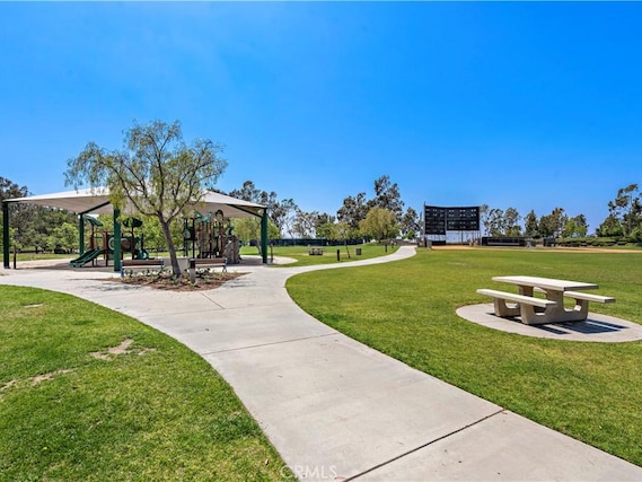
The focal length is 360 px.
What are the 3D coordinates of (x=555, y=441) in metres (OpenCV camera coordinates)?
(1.80, 1.54, 2.73)

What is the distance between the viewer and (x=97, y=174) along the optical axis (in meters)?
12.6

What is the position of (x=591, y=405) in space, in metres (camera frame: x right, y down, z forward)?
(2.56, 1.56, 3.37)

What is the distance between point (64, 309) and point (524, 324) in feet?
29.5

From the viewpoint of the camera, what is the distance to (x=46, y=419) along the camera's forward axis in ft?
9.79

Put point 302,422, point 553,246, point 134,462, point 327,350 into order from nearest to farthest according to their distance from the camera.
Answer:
point 134,462, point 302,422, point 327,350, point 553,246

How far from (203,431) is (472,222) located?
68.7 metres

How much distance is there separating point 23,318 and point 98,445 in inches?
209

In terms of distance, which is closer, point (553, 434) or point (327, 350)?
point (553, 434)

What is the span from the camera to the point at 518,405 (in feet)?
10.8

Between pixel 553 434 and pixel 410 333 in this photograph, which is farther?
pixel 410 333

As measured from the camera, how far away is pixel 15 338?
5.23 m

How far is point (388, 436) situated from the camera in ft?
9.13

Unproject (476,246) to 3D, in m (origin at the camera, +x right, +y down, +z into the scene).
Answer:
(25.22, 0.93, 57.62)

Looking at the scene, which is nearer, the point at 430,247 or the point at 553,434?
the point at 553,434

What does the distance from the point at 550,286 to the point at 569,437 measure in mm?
4571

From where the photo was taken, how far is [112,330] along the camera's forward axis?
5659 millimetres

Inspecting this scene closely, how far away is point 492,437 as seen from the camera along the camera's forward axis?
2766mm

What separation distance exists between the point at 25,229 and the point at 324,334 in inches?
2905

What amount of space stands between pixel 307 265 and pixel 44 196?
1367 cm

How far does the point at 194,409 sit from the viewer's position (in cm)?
318

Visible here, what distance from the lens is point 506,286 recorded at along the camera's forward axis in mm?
12147

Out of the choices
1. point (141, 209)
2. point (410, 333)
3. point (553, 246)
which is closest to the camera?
point (410, 333)
